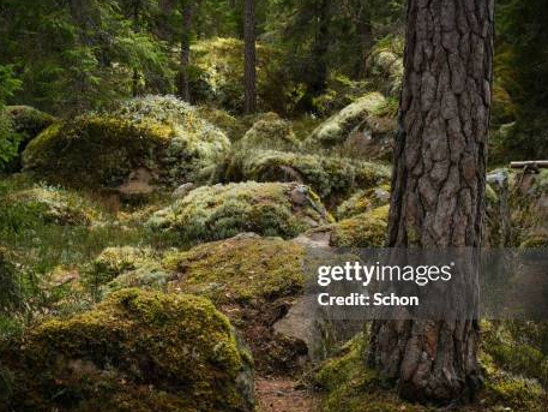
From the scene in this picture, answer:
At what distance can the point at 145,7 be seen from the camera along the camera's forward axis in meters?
21.6

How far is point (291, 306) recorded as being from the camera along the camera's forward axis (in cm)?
730

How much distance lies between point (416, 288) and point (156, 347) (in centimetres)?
212

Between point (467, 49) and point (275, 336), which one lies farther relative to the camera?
point (275, 336)

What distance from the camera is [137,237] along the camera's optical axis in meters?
11.3

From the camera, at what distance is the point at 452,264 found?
4.78m

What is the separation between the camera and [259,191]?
11.5 metres

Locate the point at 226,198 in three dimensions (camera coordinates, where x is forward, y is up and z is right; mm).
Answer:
(11585, 132, -884)

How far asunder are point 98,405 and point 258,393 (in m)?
1.73

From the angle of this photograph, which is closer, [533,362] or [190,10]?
[533,362]

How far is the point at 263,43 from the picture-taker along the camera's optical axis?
34.1 metres

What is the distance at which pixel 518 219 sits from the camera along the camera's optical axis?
9867 millimetres

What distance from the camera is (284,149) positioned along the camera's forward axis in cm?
1632

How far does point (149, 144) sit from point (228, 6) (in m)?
24.3

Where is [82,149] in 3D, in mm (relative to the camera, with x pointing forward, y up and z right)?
(16473, 1494, -5084)

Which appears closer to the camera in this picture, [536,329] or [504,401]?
[504,401]

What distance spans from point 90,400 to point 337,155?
12.1 m

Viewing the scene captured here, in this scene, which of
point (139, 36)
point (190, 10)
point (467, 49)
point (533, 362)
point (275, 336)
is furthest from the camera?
point (190, 10)

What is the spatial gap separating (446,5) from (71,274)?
6.76 metres

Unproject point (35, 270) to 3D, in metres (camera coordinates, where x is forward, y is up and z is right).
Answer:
(5.03, -0.53, -1.94)

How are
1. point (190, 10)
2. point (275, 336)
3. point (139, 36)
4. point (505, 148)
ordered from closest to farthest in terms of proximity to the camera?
point (275, 336)
point (505, 148)
point (139, 36)
point (190, 10)

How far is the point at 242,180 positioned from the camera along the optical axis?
1397 centimetres

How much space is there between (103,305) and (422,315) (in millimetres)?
2627
